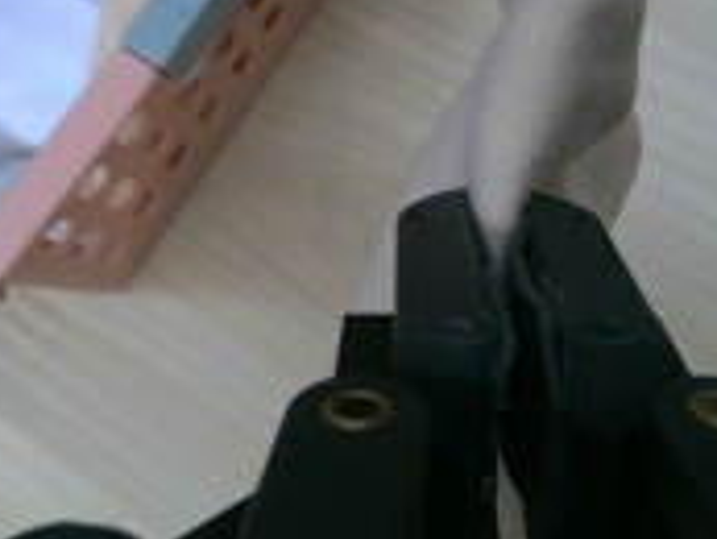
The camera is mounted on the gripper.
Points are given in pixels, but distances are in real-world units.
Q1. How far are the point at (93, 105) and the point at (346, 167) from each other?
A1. 9.0 cm

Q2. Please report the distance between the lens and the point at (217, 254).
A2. 25.8 cm

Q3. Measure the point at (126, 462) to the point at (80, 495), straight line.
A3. 1.6 cm

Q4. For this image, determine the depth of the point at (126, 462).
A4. 25.6 cm

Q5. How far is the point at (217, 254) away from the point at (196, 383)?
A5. 3.6 cm

